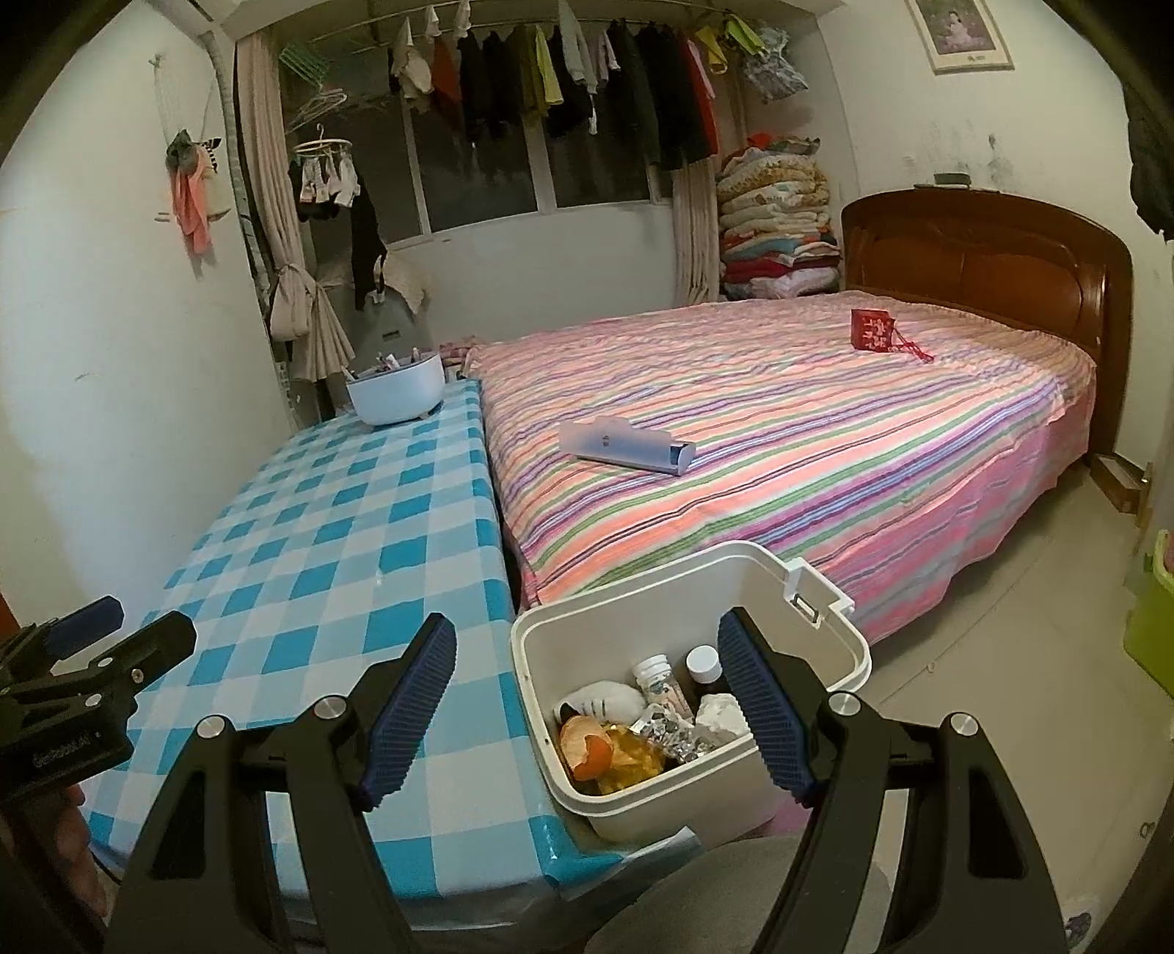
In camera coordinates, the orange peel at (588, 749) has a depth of 30.9 centimeters.
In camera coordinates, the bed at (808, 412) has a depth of 61.6 centimeters.
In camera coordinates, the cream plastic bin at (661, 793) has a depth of 21.0 centimeters.
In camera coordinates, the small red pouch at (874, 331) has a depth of 89.0 centimeters.
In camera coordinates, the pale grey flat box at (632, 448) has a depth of 51.3 centimeters.
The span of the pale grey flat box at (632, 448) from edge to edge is 5.1 centimeters.
